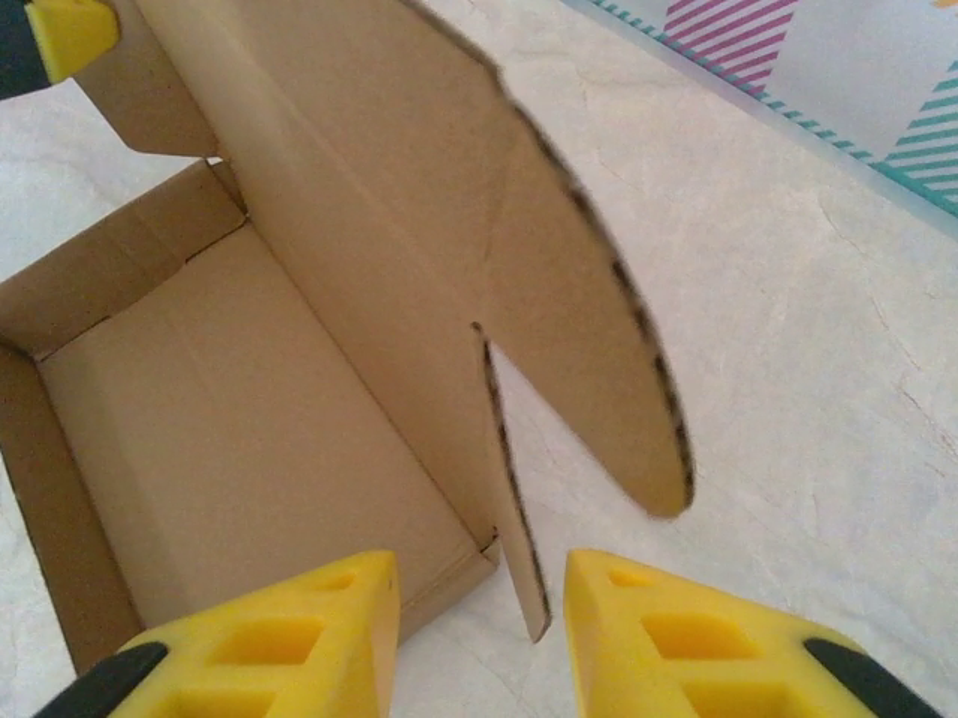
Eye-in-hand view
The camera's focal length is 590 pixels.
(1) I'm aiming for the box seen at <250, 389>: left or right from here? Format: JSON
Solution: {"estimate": "left"}
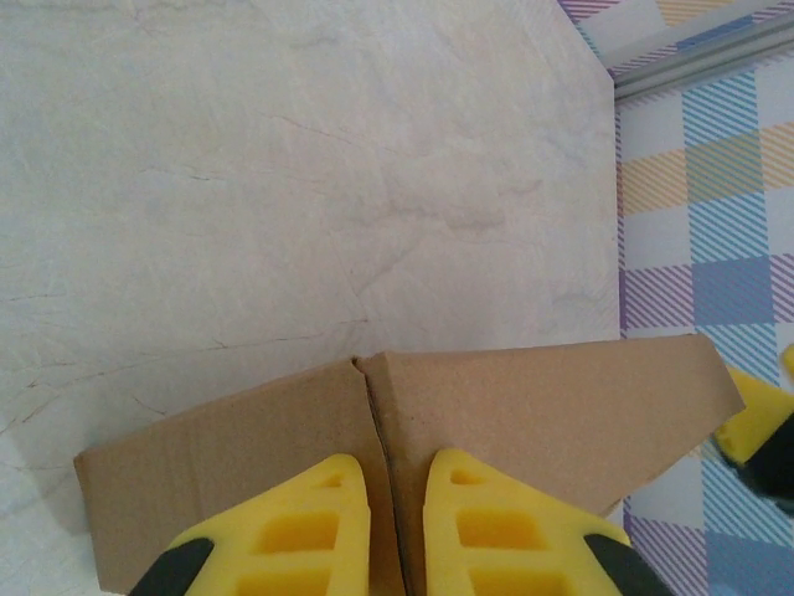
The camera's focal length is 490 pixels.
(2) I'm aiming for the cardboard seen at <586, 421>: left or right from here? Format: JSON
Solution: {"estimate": "right"}
